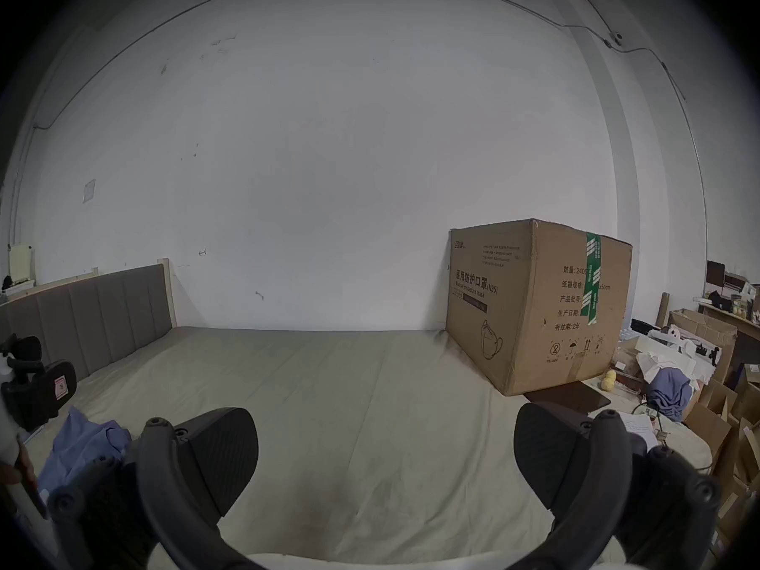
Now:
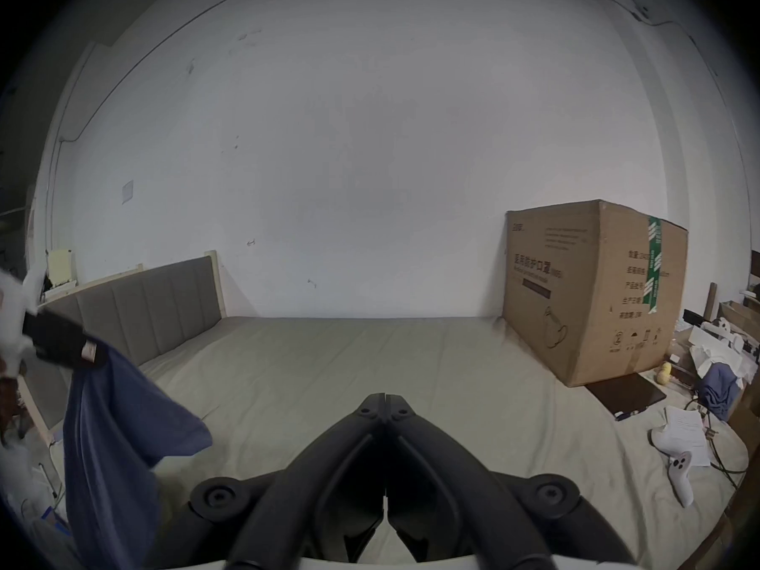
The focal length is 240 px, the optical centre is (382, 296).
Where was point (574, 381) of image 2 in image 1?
[511, 390]
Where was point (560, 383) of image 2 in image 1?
[497, 392]
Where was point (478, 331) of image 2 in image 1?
[419, 343]
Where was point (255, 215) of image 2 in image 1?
[208, 224]
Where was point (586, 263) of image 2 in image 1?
[519, 278]
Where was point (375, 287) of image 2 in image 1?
[321, 301]
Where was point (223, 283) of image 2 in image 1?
[174, 292]
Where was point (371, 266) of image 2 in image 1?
[317, 279]
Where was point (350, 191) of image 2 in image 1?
[299, 206]
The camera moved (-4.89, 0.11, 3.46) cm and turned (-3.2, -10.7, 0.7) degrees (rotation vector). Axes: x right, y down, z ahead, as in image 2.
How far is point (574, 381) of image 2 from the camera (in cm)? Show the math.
Same point in image 1: (511, 390)
Lens distortion: too large to triangulate
Depth ≈ 49.8 cm
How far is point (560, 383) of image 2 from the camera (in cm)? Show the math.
Same point in image 1: (497, 392)
Lens distortion: too large to triangulate
Depth ≈ 52.9 cm
